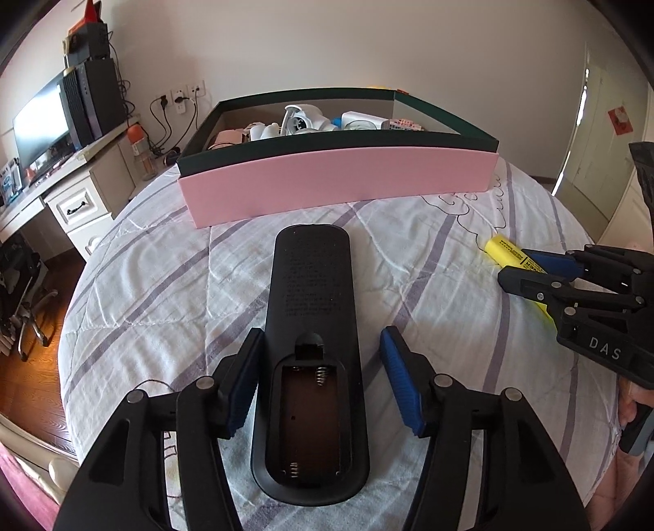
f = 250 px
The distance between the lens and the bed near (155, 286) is 5.5 inches.
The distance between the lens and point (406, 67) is 39.5 inches.
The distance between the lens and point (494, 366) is 4.0 inches.
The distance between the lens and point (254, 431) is 3.1 inches.
